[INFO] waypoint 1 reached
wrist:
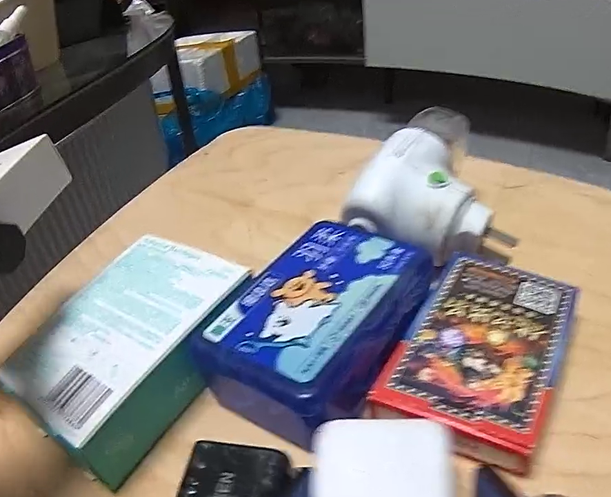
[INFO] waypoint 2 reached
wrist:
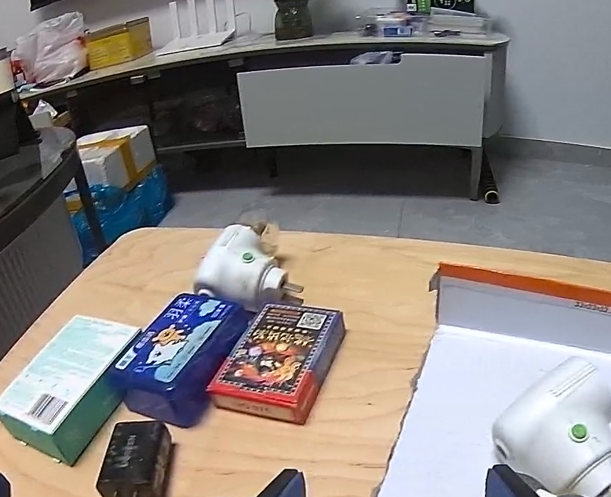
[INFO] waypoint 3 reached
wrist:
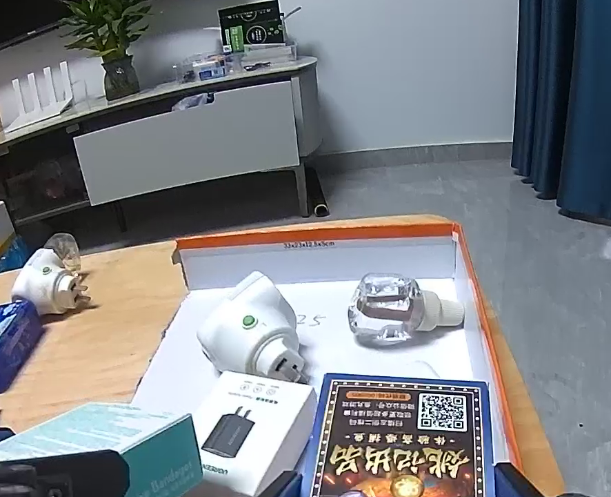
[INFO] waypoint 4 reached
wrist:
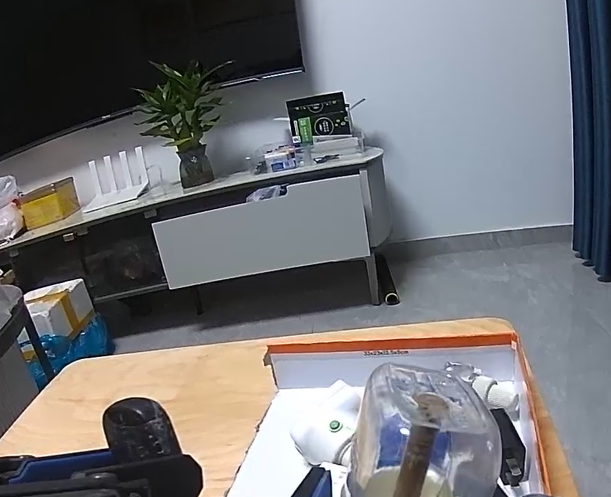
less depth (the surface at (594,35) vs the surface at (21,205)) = surface at (594,35)
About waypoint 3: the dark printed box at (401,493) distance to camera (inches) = 4.4
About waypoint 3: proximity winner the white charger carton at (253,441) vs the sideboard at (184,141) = white charger carton
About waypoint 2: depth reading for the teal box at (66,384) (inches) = 11.2
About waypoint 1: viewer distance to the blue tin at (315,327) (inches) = 6.6
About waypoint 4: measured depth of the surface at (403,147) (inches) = 67.7
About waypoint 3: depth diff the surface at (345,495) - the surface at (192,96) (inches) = -46.6
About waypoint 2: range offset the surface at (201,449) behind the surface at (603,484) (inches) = 3.7
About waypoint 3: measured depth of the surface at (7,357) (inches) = 14.0
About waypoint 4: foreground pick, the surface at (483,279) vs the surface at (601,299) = surface at (601,299)
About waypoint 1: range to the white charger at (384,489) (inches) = 4.3
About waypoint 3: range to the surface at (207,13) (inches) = 60.6
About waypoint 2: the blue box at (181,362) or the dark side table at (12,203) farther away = dark side table
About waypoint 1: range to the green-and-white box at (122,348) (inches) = 6.9
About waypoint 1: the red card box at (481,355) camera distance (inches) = 6.4
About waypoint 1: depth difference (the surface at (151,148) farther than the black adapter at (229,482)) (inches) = 19.9
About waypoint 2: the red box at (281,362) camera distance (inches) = 11.5
